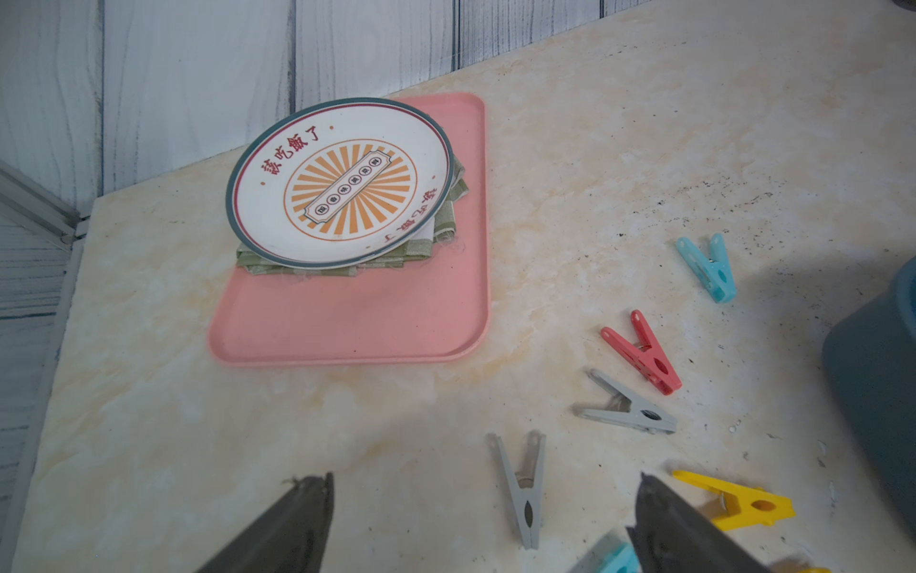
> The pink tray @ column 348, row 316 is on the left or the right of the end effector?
I'm going with left.
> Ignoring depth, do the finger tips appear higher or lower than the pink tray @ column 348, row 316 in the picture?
In the picture, the finger tips appear lower than the pink tray @ column 348, row 316.
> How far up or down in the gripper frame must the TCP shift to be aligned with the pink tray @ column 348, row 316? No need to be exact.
It's 4 cm down in the gripper's frame.
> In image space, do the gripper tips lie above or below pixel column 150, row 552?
In the photo, the gripper tips are above pixel column 150, row 552.
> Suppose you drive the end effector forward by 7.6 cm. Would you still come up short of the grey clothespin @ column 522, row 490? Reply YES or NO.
NO
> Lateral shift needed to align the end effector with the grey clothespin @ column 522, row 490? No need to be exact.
Looks like 3 cm to the right.
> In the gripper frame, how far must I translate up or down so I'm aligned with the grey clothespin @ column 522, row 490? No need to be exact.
Estimate: 8 cm down.
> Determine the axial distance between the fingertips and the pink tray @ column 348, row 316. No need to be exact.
Around 16 cm forward.
